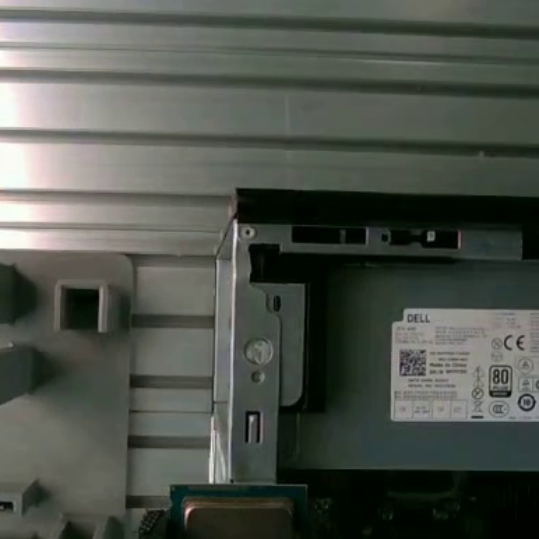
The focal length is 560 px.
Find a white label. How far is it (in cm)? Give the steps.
Pixel: (464, 363)
Edges: (491, 310), (491, 419)
Size in the image = 419 - 310 = 109 px
Physical size ≈ 4.1 cm
Distance from the camera = focal length · physical size / size in the image = 560 · 4.1 / 109 = 21.1 cm
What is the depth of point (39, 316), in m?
0.357
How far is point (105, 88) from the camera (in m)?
0.363
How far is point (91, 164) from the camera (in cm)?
36.4
